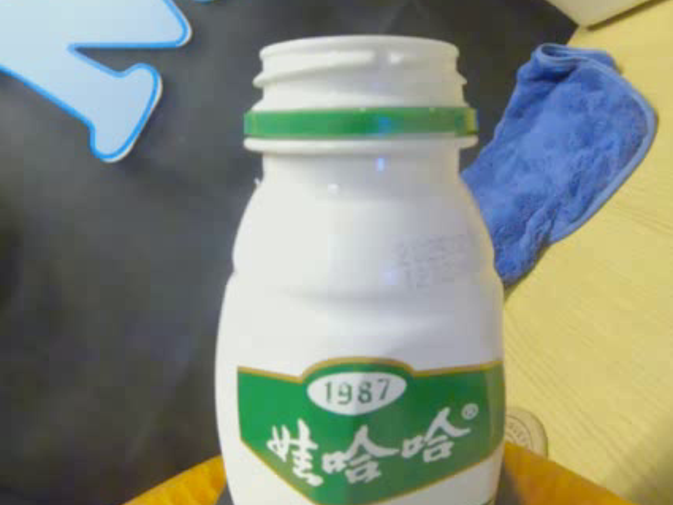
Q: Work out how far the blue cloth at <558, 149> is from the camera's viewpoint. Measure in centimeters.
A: 38.1 cm
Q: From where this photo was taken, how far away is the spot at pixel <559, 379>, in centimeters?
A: 26.8 cm
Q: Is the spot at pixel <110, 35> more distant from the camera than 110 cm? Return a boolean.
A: false
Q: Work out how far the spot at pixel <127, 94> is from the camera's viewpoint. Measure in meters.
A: 0.506 m
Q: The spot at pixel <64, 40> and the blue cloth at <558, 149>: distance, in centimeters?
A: 54.8 cm
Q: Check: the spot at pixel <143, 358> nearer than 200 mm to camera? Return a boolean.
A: false
